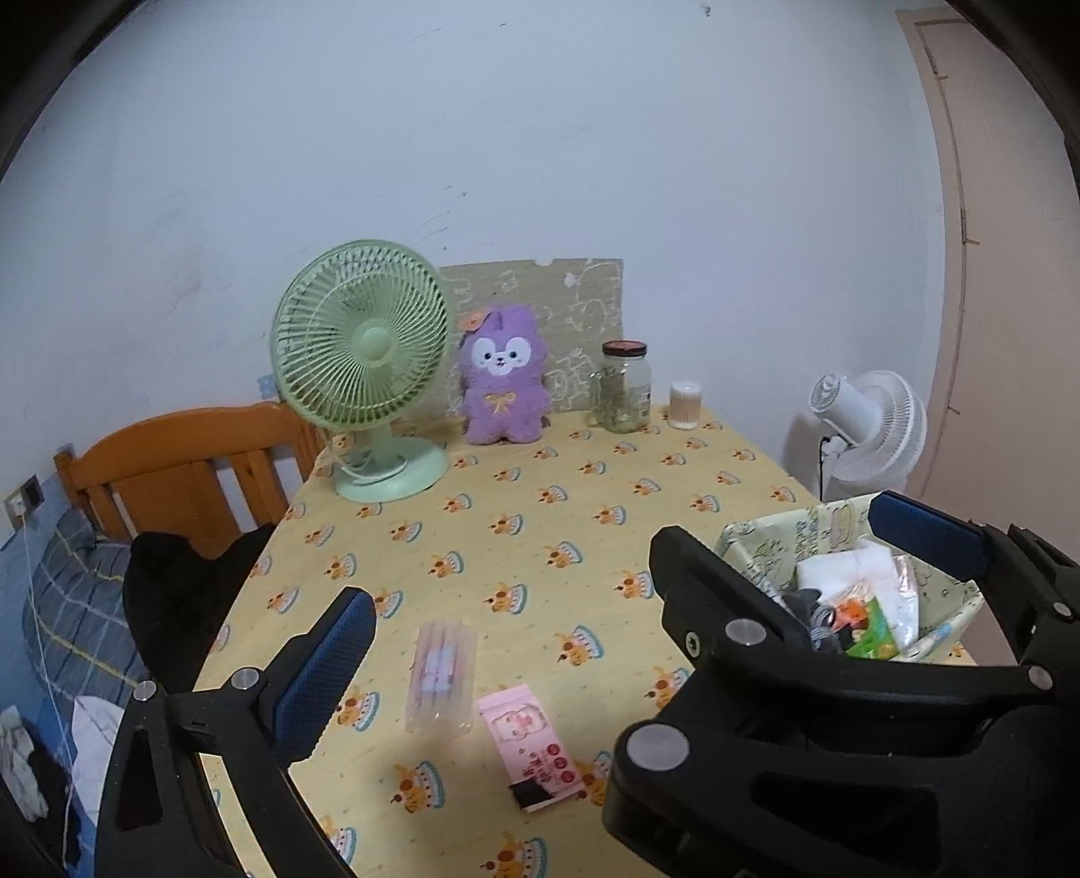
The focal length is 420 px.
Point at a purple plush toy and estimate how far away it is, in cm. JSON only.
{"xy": [507, 400], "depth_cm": 61.2}
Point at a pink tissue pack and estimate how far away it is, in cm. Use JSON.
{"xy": [541, 769], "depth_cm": 20.8}
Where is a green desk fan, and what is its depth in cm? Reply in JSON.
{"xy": [362, 324], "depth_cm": 37.7}
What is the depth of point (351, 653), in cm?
9.2
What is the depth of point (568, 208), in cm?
58.8
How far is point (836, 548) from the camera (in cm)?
29.5
